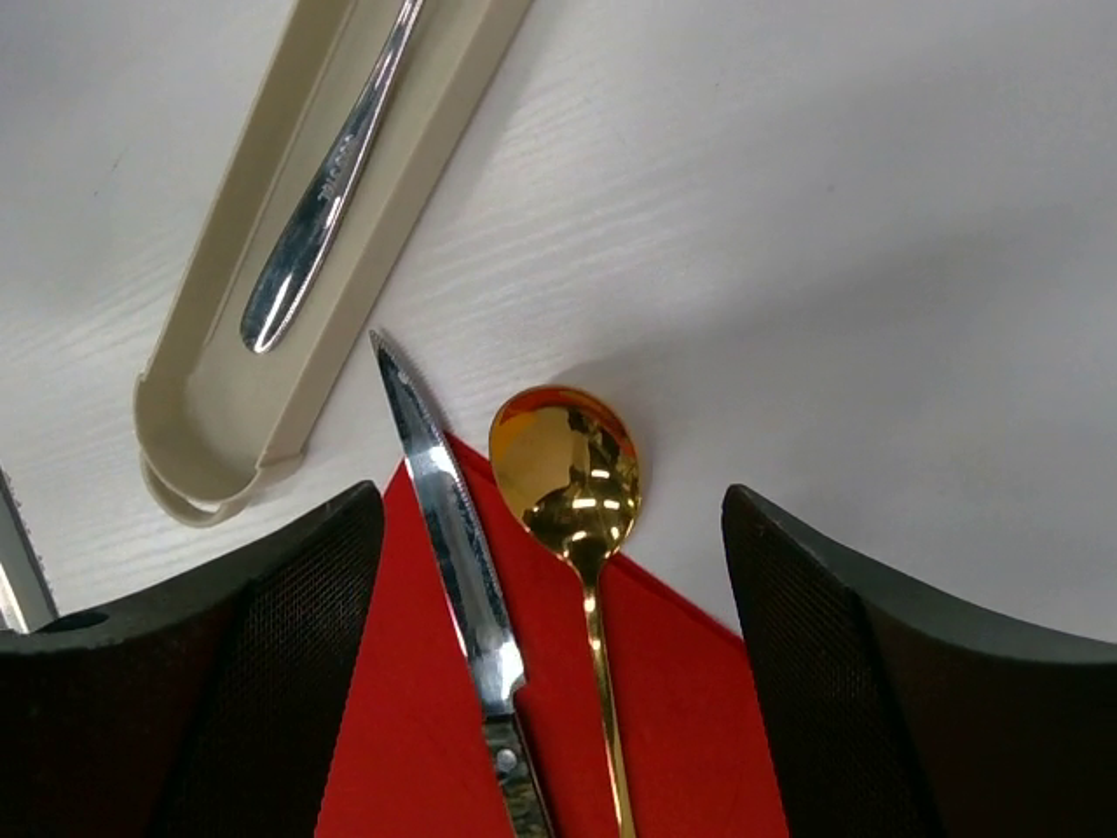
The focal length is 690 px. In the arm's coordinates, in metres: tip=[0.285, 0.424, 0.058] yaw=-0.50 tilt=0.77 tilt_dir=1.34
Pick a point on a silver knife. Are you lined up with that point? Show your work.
Silver knife: at (472, 583)
Where the gripper would land if lowered straight down: (570, 480)
Error right in the image ≈ -0.033 m
Error up in the image ≈ -0.037 m
Image right, in the arm's axes = (cos(yaw), sin(yaw)) = (cos(-0.50), sin(-0.50)) = (0.878, -0.479)
Image up, in the arm's axes = (-sin(yaw), cos(yaw)) = (0.479, 0.878)
Move = error right * image right + error up * image up = -0.033 * (0.878, -0.479) + (-0.037) * (0.479, 0.878) = (-0.047, -0.017) m
Goal = tip + move = (0.285, 0.424) + (-0.047, -0.017) = (0.238, 0.407) m
Distance to move = sqrt((-0.047)^2 + (-0.017)^2) = 0.050 m
Lined up (within 0.02 m)? 0.050 >= 0.02, so no
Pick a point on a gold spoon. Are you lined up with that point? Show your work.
Gold spoon: at (561, 449)
Where the gripper would land if lowered straight down: (570, 480)
Error right in the image ≈ -0.002 m
Error up in the image ≈ 0.008 m
Image right, in the arm's axes = (cos(yaw), sin(yaw)) = (cos(-0.50), sin(-0.50)) = (0.878, -0.479)
Image up, in the arm's axes = (-sin(yaw), cos(yaw)) = (0.479, 0.878)
Move = error right * image right + error up * image up = -0.002 * (0.878, -0.479) + 0.008 * (0.479, 0.878) = (0.002, 0.008) m
Goal = tip + move = (0.285, 0.424) + (0.002, 0.008) = (0.287, 0.432) m
Distance to move = sqrt(0.002^2 + 0.008^2) = 0.008 m
Lined up (within 0.02 m)? 0.008 < 0.02, so yes
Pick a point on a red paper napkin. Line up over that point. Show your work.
Red paper napkin: at (412, 772)
Where the gripper would land if lowered straight down: (570, 480)
Error right in the image ≈ -0.056 m
Error up in the image ≈ -0.106 m
Image right, in the arm's axes = (cos(yaw), sin(yaw)) = (cos(-0.50), sin(-0.50)) = (0.878, -0.479)
Image up, in the arm's axes = (-sin(yaw), cos(yaw)) = (0.479, 0.878)
Move = error right * image right + error up * image up = -0.056 * (0.878, -0.479) + (-0.106) * (0.479, 0.878) = (-0.100, -0.066) m
Goal = tip + move = (0.285, 0.424) + (-0.100, -0.066) = (0.185, 0.358) m
Distance to move = sqrt((-0.100)^2 + (-0.066)^2) = 0.120 m
Lined up already (within 0.02 m)? 0.120 >= 0.02, so no
